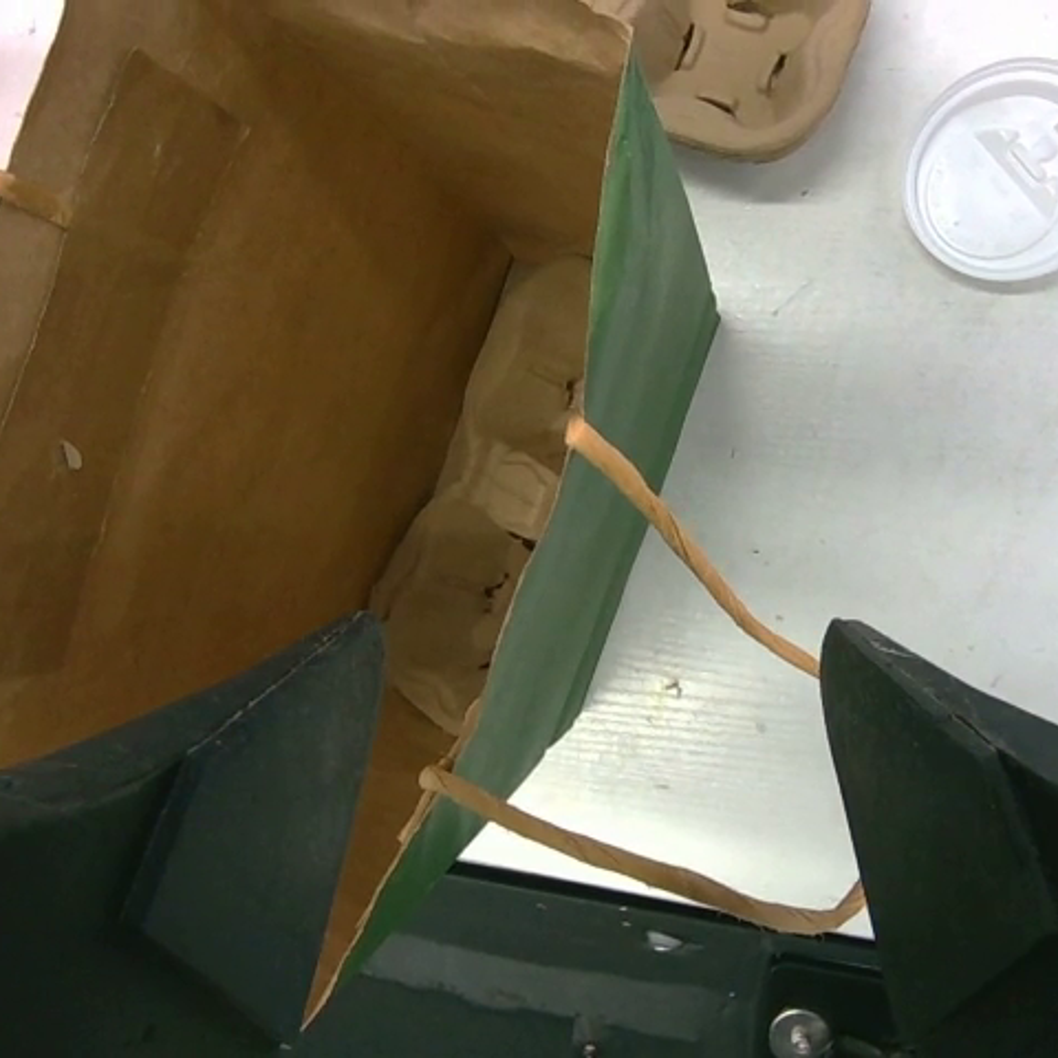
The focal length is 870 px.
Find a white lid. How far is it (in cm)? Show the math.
Pixel: (1019, 164)
Endpoints: (1017, 60), (1017, 281)
Size in the image = 281 − 60 = 221 px
Real size ≈ 9.6 cm
Distance from the camera = focal length × real size ÷ size in the image = 870 × 9.6 ÷ 221 = 37.8 cm
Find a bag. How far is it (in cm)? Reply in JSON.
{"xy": [283, 214], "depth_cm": 24.8}
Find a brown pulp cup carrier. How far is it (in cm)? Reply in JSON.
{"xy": [743, 76], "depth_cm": 39.2}
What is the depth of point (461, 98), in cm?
22.2
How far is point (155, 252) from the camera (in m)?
0.21
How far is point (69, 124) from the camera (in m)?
0.18
